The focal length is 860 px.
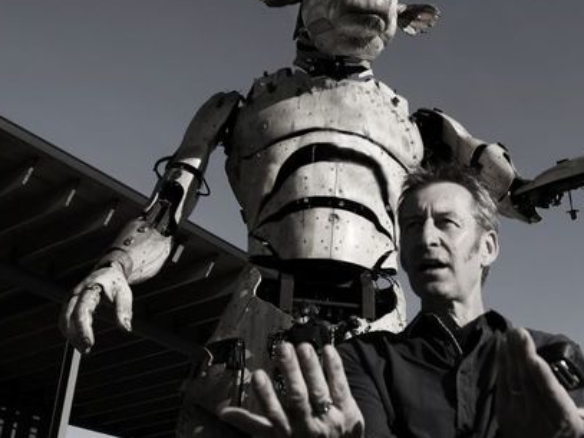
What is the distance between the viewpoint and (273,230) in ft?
10.9

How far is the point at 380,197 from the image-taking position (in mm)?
3422

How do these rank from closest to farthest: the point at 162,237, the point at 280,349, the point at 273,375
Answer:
1. the point at 280,349
2. the point at 273,375
3. the point at 162,237

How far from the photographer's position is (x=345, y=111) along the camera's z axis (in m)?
3.58

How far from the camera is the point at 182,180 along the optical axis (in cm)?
369

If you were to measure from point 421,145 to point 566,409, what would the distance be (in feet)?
8.81

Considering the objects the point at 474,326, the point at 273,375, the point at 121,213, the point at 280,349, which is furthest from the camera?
the point at 121,213

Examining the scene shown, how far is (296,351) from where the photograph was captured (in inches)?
52.6

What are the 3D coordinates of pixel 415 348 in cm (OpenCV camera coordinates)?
(23, 24, 161)

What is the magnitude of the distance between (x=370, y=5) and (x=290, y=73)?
467 millimetres

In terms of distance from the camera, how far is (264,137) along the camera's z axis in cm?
359

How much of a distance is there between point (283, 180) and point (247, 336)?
648 mm

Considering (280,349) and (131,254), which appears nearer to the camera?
(280,349)

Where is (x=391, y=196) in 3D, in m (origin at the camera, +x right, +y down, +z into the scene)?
(0.40, -0.09, 3.45)

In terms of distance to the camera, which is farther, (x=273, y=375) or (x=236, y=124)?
(x=236, y=124)

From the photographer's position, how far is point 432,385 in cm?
153

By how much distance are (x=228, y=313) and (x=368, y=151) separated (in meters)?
0.85

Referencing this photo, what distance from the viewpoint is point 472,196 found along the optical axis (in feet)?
6.04

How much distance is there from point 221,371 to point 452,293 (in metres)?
1.59

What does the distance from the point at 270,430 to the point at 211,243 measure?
8846 mm

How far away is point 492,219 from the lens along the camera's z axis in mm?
1872

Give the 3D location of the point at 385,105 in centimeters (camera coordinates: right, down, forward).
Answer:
(40, -49, 370)
